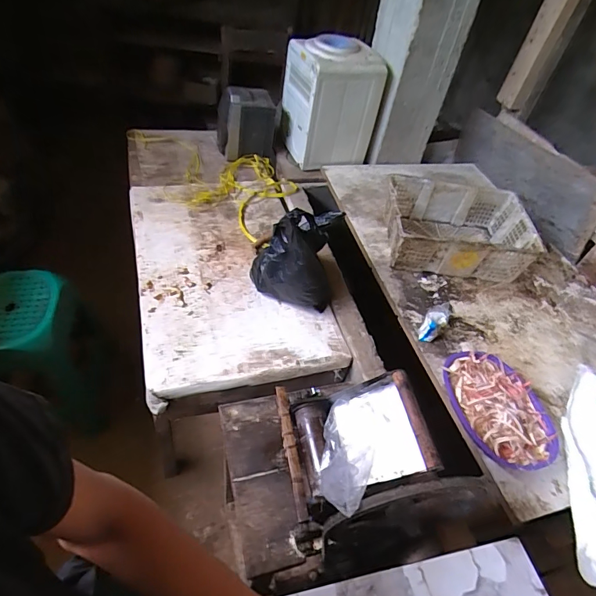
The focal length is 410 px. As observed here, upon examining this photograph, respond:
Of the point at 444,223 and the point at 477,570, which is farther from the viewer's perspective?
the point at 444,223

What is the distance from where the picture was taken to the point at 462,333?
3.975 feet

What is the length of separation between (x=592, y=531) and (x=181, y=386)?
0.94 meters

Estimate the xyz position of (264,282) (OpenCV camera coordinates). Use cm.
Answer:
(-10.0, -4.6, 122.4)

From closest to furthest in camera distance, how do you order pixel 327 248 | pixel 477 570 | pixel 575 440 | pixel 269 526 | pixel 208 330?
pixel 477 570 → pixel 269 526 → pixel 575 440 → pixel 208 330 → pixel 327 248

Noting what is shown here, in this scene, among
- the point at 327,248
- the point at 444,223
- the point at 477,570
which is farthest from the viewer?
the point at 444,223

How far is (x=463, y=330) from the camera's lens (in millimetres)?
1217

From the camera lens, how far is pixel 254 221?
4.968ft

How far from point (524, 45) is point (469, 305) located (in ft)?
3.81

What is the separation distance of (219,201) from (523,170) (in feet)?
4.12

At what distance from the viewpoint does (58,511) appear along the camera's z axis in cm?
31.4

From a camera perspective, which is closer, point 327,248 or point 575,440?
point 575,440

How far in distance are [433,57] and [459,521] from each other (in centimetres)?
156.5

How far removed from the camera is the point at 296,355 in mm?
1122

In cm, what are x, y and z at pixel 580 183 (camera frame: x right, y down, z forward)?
(99.3, -40.4, 144.2)

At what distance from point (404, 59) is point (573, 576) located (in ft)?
5.49

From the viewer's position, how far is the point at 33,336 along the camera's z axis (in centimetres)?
114.5

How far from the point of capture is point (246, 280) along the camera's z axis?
128.6 centimetres

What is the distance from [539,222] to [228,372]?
55.77 inches

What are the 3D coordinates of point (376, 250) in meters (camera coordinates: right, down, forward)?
(0.277, -0.167, 1.441)

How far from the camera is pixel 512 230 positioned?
4.758 feet

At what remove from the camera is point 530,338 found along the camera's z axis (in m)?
1.24

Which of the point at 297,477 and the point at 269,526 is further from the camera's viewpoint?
the point at 269,526
